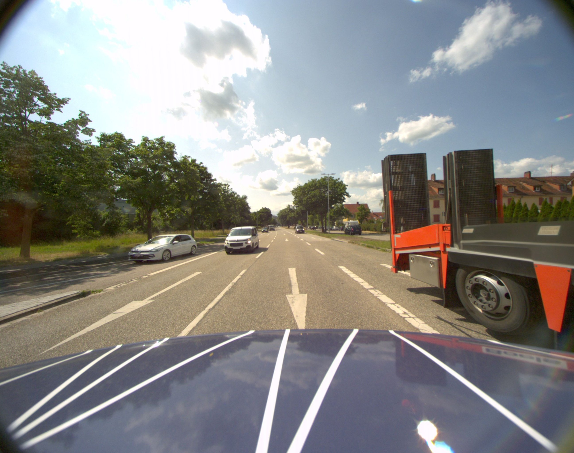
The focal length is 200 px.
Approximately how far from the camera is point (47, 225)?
80.4ft

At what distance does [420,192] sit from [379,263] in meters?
4.51

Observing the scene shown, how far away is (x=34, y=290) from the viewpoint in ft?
20.9

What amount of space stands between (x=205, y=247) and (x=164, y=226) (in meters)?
31.9

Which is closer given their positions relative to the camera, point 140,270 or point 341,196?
point 140,270

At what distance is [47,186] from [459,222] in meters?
20.9

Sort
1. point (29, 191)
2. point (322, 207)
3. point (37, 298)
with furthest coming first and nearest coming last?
1. point (322, 207)
2. point (29, 191)
3. point (37, 298)

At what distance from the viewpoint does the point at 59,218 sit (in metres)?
24.9

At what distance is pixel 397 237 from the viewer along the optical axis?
4.60m

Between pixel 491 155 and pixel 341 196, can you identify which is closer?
pixel 491 155

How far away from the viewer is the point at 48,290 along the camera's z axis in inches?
250

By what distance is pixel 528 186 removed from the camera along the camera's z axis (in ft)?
128

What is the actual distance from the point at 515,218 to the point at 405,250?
25.1 meters

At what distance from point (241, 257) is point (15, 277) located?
898cm

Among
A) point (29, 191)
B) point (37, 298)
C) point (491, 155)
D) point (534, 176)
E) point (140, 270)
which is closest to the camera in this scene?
point (491, 155)

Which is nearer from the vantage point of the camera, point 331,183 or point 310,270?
point 310,270

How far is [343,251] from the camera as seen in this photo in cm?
1261

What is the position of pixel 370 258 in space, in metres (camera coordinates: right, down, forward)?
(3.93, 1.43, 9.63)

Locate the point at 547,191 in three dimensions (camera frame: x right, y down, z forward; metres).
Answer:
(49.19, -7.06, 38.22)

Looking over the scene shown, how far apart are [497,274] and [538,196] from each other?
57.1 m

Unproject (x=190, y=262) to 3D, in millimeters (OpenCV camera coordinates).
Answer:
(-5212, 1816, 10726)

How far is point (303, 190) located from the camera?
3697cm

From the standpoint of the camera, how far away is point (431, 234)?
468 centimetres
